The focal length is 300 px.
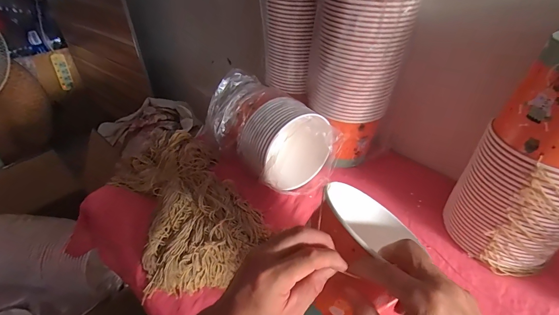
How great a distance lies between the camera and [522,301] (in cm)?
44.5

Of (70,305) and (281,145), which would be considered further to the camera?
(70,305)

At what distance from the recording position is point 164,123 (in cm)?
117.4

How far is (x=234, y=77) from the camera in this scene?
0.683m

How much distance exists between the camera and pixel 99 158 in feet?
3.561

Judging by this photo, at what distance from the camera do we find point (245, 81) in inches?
27.33

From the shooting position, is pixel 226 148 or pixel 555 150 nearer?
pixel 555 150

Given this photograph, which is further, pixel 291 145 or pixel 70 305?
pixel 70 305

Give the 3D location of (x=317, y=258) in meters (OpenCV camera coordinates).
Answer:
(0.035, 0.092, 0.271)

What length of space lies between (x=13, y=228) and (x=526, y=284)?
1085 mm

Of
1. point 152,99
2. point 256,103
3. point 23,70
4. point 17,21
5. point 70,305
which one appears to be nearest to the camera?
point 256,103

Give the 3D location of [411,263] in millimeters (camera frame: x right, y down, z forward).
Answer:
(122, 97, 275)

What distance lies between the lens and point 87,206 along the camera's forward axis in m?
0.622

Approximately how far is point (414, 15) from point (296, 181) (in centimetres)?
36.3

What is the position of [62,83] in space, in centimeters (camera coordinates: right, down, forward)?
(-136.6, -46.3, 186.6)

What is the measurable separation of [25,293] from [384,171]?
0.952 metres

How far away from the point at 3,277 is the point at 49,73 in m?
1.542

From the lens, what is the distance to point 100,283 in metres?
0.718

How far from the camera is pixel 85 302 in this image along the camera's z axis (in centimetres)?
72.4

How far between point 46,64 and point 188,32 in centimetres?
106.0

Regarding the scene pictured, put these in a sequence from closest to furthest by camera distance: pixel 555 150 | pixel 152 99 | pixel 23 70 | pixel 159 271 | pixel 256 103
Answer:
pixel 555 150 < pixel 159 271 < pixel 256 103 < pixel 152 99 < pixel 23 70

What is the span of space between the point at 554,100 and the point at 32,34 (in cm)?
242.8

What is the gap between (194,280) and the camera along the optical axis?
0.464 metres
